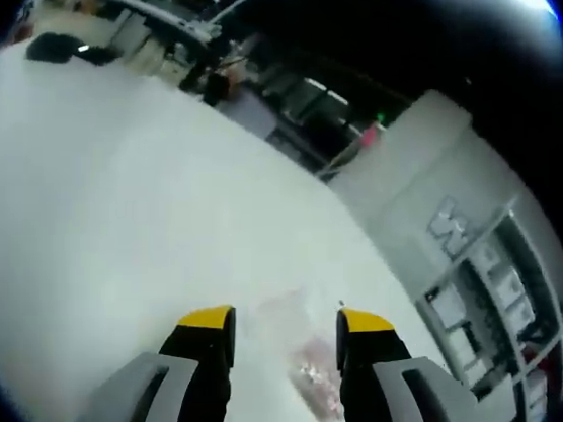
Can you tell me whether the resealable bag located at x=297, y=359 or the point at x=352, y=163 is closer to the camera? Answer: The resealable bag located at x=297, y=359
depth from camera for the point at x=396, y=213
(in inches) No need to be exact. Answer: 96 inches
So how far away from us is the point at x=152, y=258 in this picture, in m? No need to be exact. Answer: 0.12 metres
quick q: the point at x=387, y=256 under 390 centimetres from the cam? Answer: Yep
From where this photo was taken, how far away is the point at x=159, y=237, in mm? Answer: 139 millimetres
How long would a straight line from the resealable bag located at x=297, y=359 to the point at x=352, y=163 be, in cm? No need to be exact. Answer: 281 centimetres
